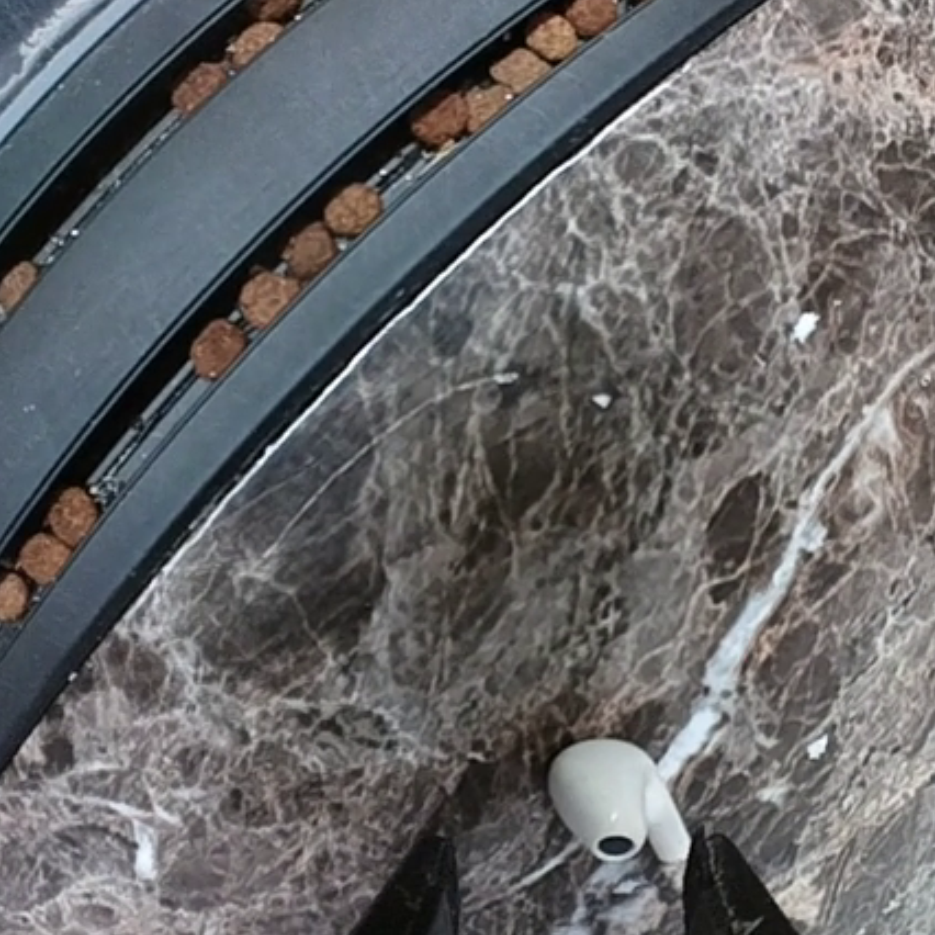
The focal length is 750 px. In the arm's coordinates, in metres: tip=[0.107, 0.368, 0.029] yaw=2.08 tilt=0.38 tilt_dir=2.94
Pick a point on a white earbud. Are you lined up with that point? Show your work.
White earbud: pixel (613, 800)
Where the gripper would land: (555, 830)
Error right in the picture: about 0.007 m
Error up in the picture: about 0.009 m
Picture right, in the arm's axes = (cos(yaw), sin(yaw)) = (cos(2.08), sin(2.08)) = (-0.487, 0.873)
Picture up, in the arm's axes = (-sin(yaw), cos(yaw)) = (-0.873, -0.487)
Move = error right * picture right + error up * picture up = 0.007 * (-0.487, 0.873) + 0.009 * (-0.873, -0.487) = (-0.011, 0.002) m
Target = tip + move = (0.107, 0.368) + (-0.011, 0.002) = (0.096, 0.370) m
Length of the move = sqrt((-0.011)^2 + 0.002^2) = 0.011 m
Lined up (within 0.02 m)? 0.011 < 0.02, so yes
